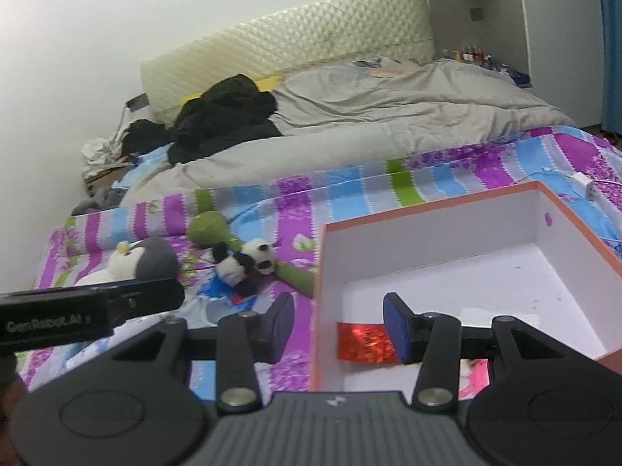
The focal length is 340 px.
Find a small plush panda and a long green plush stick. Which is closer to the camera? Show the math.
Small plush panda: at (236, 269), depth ≈ 53.2 cm
Long green plush stick: at (208, 229), depth ≈ 70.5 cm
Depths: 53.2 < 70.5
Closer to the camera: small plush panda
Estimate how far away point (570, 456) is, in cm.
3.6
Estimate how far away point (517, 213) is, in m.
0.456
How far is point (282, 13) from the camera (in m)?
1.659
